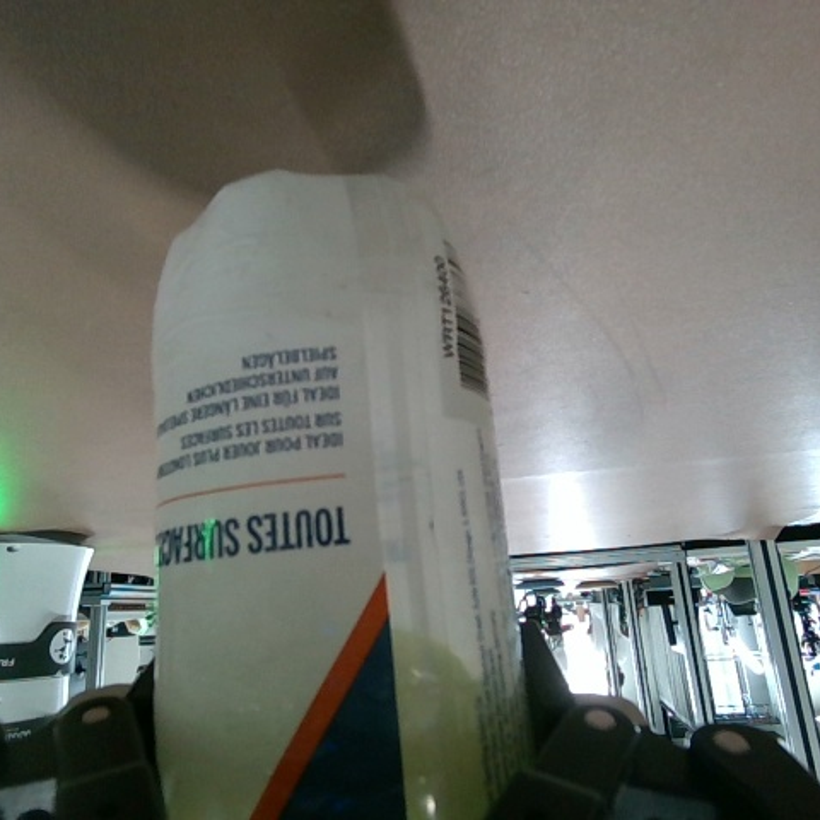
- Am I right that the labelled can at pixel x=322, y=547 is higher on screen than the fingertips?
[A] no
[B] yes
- B
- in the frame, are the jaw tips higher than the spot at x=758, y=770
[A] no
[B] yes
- B
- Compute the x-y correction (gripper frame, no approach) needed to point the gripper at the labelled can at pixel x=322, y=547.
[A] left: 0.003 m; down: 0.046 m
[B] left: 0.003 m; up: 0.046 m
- B
